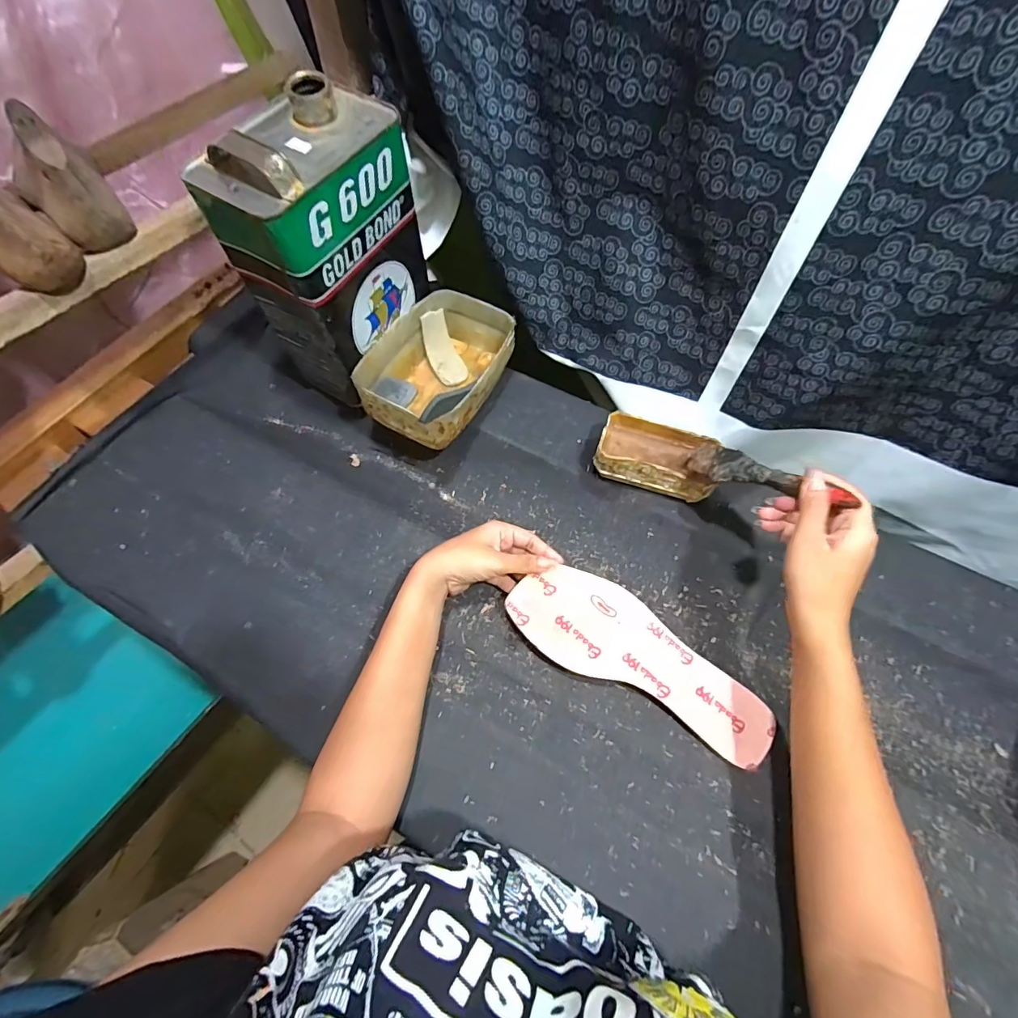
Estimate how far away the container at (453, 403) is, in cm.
53.5
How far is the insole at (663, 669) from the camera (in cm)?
41.1
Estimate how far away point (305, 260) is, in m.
0.42
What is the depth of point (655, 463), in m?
0.48
